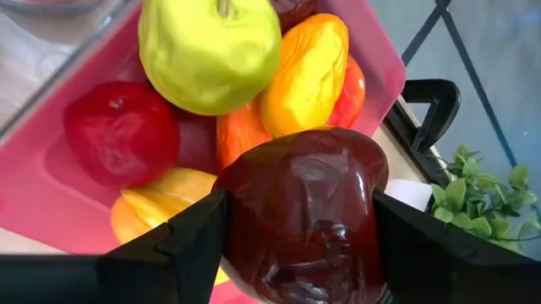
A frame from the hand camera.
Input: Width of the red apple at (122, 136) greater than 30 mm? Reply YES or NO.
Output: YES
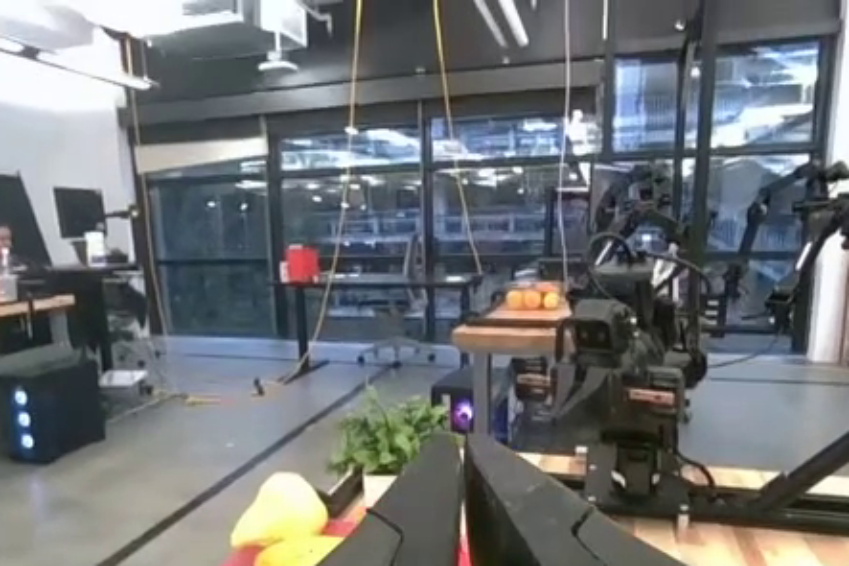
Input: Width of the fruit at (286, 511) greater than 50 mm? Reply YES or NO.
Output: YES
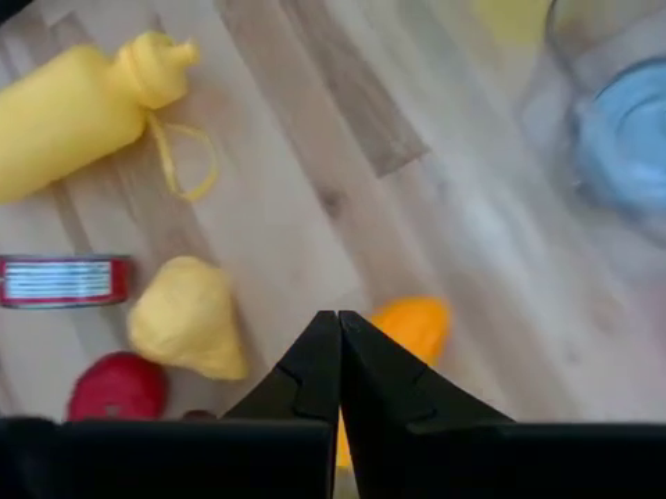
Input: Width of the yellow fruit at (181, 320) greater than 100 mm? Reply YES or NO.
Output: NO
